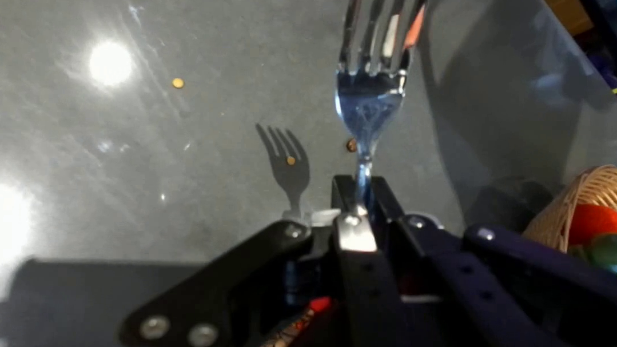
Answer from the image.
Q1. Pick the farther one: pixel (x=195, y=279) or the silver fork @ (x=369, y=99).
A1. silver fork @ (x=369, y=99)

